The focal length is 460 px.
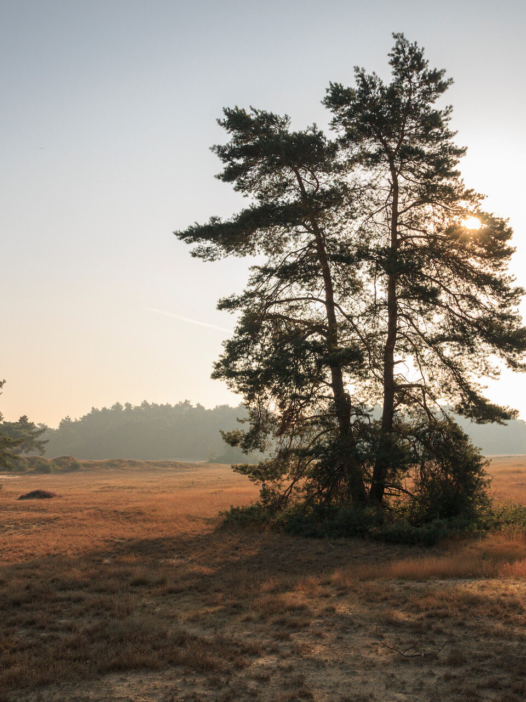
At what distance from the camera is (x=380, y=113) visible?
60.8ft

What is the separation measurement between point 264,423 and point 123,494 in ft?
70.7

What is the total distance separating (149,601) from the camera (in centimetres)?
970

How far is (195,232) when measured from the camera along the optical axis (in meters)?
19.6

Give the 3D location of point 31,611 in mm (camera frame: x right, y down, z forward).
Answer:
(-4438, 4994, 8812)

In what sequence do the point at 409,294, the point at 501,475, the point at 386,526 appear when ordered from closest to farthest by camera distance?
the point at 386,526, the point at 409,294, the point at 501,475

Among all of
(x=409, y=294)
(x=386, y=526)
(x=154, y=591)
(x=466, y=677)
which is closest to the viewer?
(x=466, y=677)

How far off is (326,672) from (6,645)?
4830 mm

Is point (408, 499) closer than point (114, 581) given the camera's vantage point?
No

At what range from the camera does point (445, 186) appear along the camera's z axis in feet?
59.3

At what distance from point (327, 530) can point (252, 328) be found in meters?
8.21

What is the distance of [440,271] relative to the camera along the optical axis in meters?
18.6

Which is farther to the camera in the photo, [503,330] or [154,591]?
[503,330]

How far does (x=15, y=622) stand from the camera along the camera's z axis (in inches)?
323

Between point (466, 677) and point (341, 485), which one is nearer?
point (466, 677)

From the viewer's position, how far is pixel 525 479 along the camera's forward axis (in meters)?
40.0

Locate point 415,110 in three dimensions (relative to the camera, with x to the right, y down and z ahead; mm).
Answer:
(6353, -10003, 19141)

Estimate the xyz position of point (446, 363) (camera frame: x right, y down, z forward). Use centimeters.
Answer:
(733, 52, 1839)

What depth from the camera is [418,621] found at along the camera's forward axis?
7.73 m

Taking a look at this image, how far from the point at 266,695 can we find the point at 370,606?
151 inches

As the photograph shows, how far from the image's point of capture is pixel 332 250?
19188 millimetres

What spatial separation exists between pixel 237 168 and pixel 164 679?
61.8 ft

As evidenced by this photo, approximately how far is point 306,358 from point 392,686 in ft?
39.3
